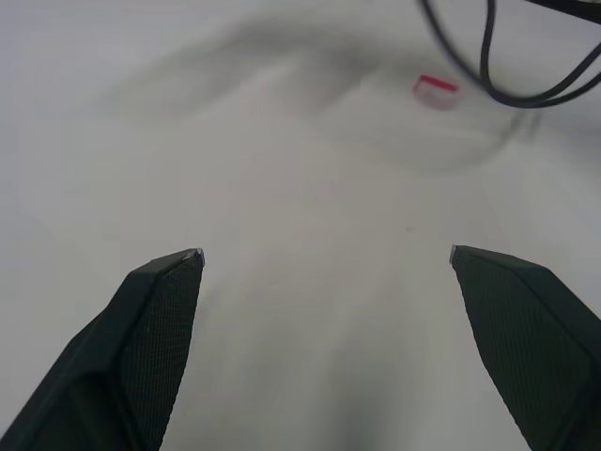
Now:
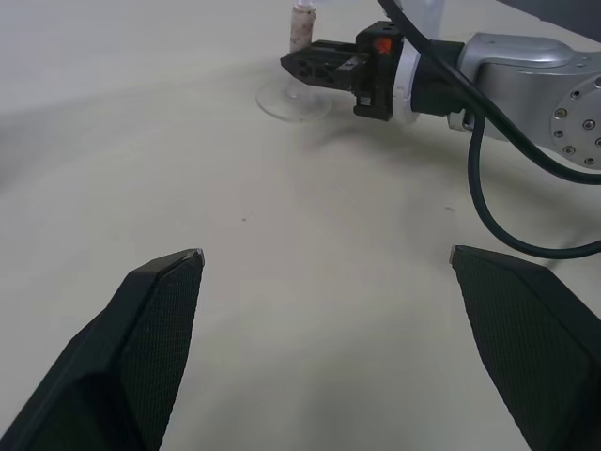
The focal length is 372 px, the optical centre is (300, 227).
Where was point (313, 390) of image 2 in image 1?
out of view
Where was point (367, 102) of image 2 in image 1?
moved
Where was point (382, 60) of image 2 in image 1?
moved
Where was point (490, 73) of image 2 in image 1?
moved
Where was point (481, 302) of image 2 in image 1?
on the gripper
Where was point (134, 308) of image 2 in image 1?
on the gripper
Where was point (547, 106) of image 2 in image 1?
moved
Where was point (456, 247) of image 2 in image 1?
on the gripper
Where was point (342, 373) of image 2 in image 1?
out of view
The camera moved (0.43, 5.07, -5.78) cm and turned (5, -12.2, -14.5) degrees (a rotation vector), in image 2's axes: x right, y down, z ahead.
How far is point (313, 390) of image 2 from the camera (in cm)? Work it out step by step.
Match in image 1: out of view, so can't triangulate
Depth by eye ≈ 14.2 cm
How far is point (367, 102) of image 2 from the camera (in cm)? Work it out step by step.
Match in image 1: it moved, so can't triangulate
Depth by eye ≈ 25.6 cm
